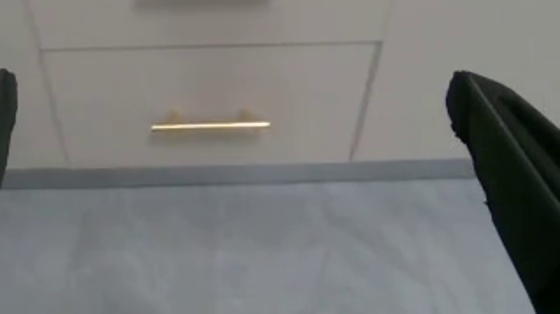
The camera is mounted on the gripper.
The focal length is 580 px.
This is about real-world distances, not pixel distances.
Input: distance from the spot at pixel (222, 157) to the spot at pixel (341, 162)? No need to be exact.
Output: 18 centimeters.
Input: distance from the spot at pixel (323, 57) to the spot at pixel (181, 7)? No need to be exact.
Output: 19 centimeters.
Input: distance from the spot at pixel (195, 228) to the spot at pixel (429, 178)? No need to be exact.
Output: 35 centimeters.
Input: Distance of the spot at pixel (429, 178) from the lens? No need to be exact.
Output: 89 centimeters.
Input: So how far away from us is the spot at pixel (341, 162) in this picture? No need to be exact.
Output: 87 centimeters.
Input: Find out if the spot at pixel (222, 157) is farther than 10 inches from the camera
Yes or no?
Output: Yes.
